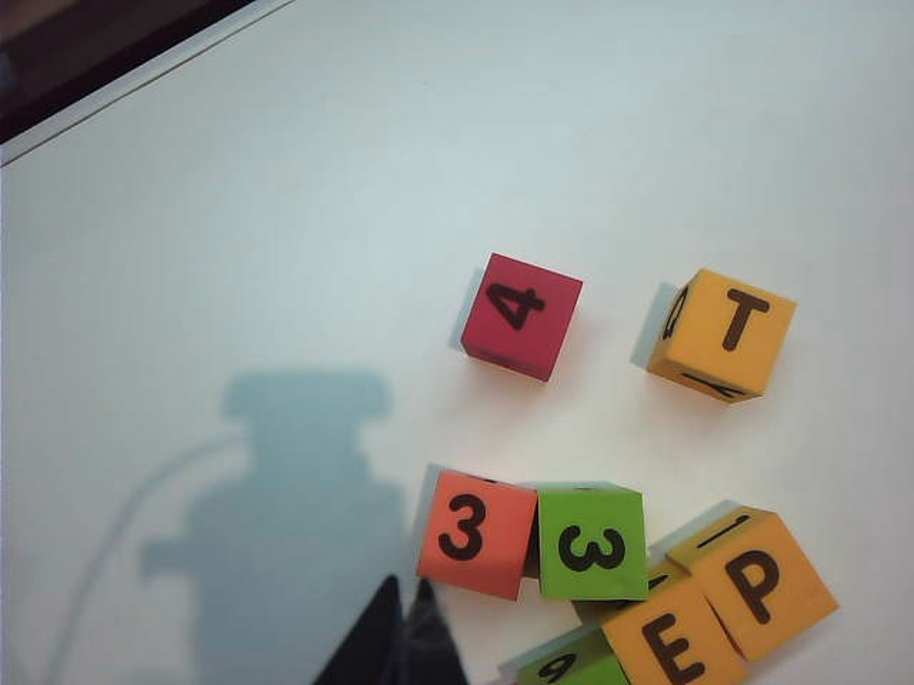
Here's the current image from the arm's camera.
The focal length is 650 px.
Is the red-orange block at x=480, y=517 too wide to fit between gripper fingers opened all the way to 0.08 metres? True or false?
false
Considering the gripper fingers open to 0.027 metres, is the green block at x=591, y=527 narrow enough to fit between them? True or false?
false
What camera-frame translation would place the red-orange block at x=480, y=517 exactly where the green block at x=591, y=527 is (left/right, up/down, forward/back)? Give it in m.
right: 0.054 metres, down: 0.004 metres, back: 0.004 metres
